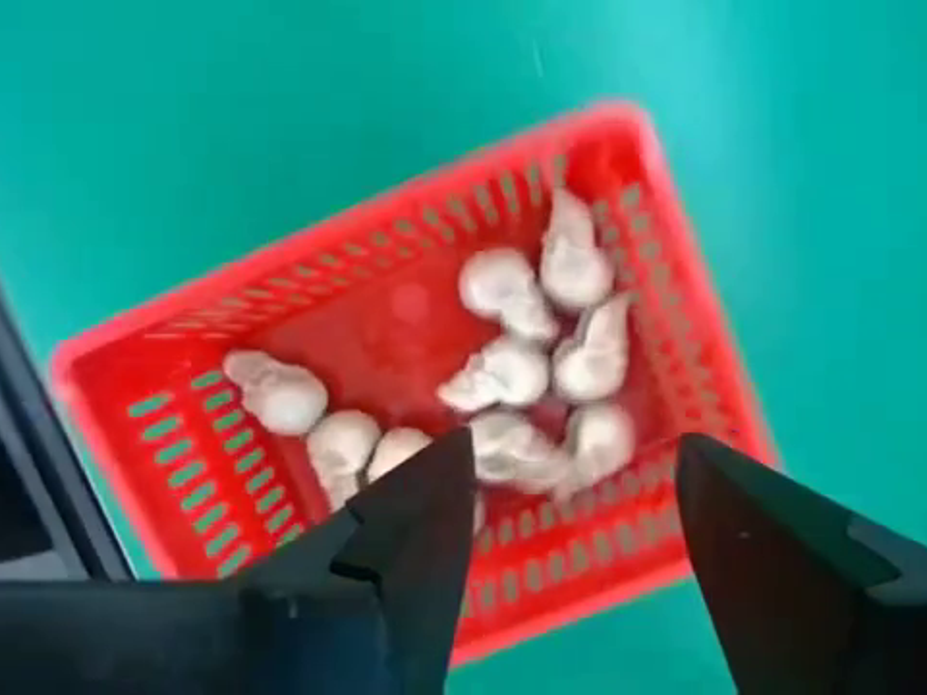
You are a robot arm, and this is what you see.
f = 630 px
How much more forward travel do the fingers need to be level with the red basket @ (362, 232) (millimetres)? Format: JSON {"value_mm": 38}
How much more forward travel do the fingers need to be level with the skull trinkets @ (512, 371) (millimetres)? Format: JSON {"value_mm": 60}
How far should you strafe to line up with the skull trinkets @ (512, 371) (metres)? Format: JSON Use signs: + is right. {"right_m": -0.013}
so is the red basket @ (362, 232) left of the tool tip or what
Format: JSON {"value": true}
